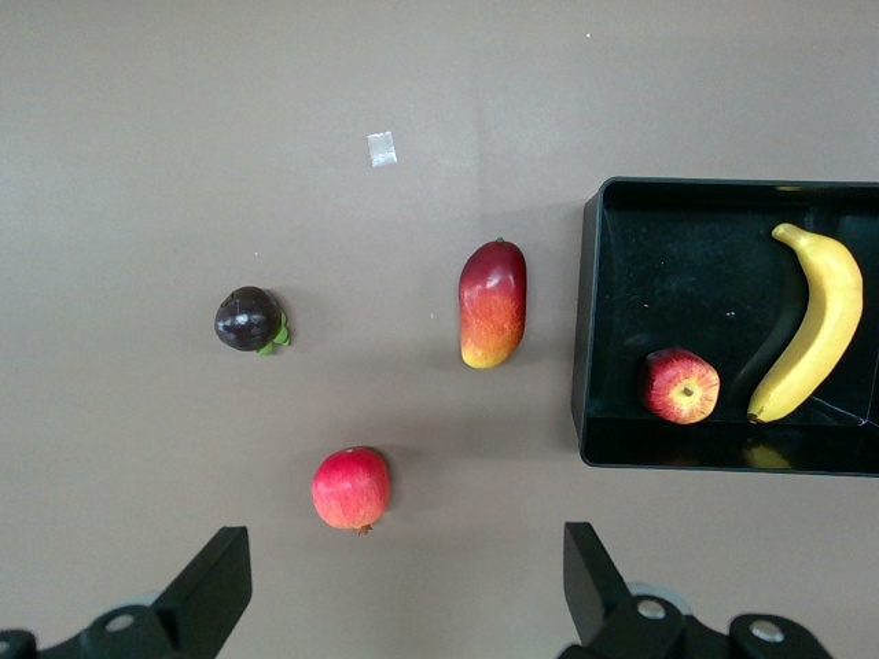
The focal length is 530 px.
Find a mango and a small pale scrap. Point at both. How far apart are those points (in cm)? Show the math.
Mango: at (493, 304), depth ~ 47.6 cm
Small pale scrap: at (381, 150), depth ~ 50.7 cm
Gap in the image plane ~ 18.2 cm
Depth gap = 50.7 - 47.6 = 3.1 cm
Distance = sqrt(gap in the image plane**2 + depth gap**2) = sqrt(18.2**2 + 3.1**2) = 18.5 cm
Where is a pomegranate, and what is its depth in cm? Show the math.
Location: (350, 489)
Edge pixels: (350, 448), (350, 529)
Span in pixels = 529 - 448 = 81 px
Real span ~ 7.8 cm
Depth = focal length * real span / span in pixels = 530 * 7.8 / 81 = 51.0 cm
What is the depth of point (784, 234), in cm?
49.4
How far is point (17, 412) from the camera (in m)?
0.58
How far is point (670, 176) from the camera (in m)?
0.50
